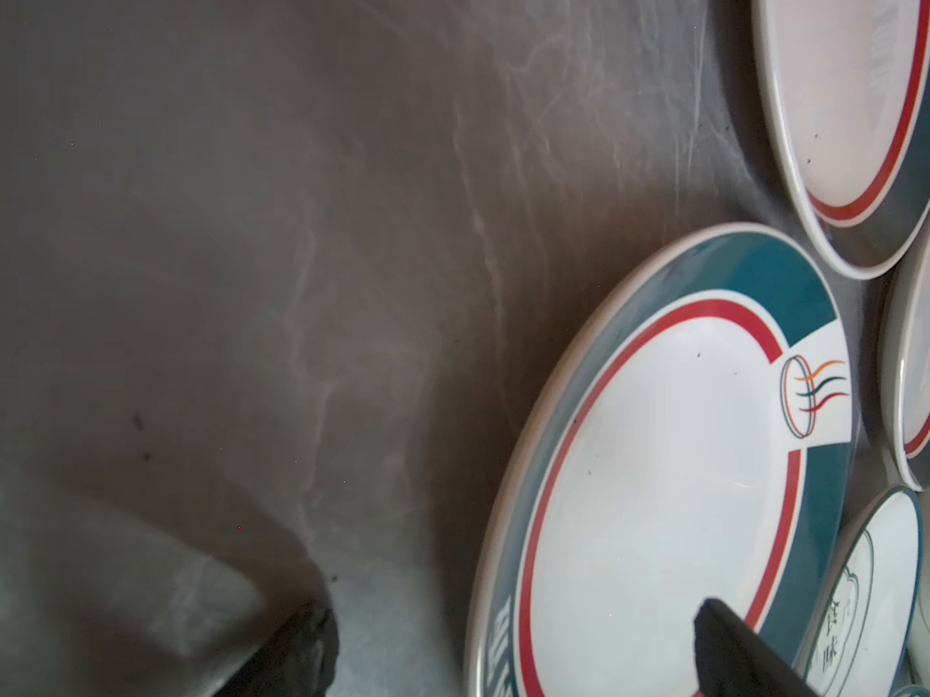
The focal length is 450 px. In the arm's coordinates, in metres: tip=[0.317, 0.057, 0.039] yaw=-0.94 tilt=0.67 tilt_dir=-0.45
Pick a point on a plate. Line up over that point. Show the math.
Plate: pixel (674, 485)
Spot straight below the gripper: (493, 613)
Gap right in the image ≈ 0.092 m
Gap up in the image ≈ -0.001 m
Image right, in the arm's axes = (cos(yaw), sin(yaw)) = (cos(-0.94), sin(-0.94)) = (0.590, -0.808)
Image up, in the arm's axes = (-sin(yaw), cos(yaw)) = (0.808, 0.590)
Move = gap right × image right + gap up × image up = 0.092 × (0.590, -0.808) + (-0.001) × (0.808, 0.590) = (0.053, -0.075) m
New position = tip + move = (0.317, 0.057) + (0.053, -0.075) = (0.370, -0.018) m
Distance to move = √(0.053² + (-0.075)²) = 0.092 m
Lined up before the move (within 0.02 m)? 0.092 ≥ 0.02, so no
